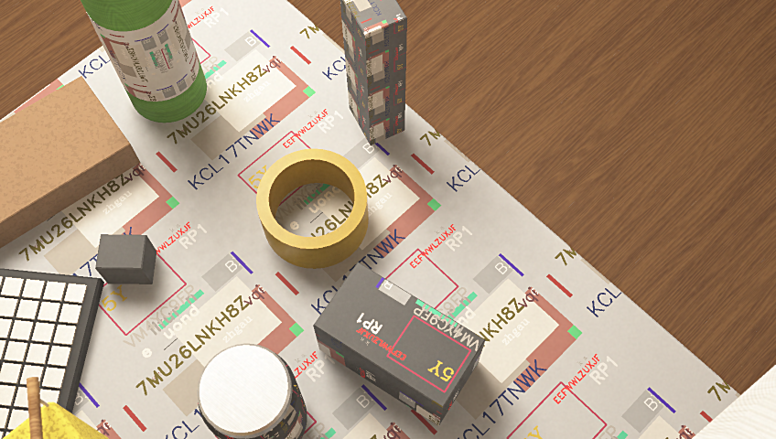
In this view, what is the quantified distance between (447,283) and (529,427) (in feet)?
0.475

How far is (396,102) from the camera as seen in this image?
83.3cm

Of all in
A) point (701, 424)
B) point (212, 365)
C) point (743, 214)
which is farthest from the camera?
point (743, 214)

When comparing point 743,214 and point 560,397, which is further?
point 743,214

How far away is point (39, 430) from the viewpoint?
385 mm

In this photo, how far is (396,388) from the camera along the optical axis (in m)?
0.746

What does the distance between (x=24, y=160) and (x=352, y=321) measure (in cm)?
34.7

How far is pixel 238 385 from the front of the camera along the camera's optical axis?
0.673 metres

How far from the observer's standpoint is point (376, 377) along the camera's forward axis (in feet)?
2.481

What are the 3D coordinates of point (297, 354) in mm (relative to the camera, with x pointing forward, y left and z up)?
(798, 79, -118)

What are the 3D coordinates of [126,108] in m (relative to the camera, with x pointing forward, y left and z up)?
(0.901, 0.257, 0.109)

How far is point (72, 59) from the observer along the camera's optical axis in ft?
6.696

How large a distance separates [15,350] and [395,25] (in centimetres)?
42.5

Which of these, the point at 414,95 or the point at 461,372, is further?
the point at 414,95

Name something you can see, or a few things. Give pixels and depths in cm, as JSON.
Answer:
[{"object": "block", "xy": [126, 259], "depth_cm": 79.3}]

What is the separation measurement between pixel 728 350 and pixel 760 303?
12.4 centimetres

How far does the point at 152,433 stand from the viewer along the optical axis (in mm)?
771

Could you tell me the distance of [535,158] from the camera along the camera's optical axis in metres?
1.934
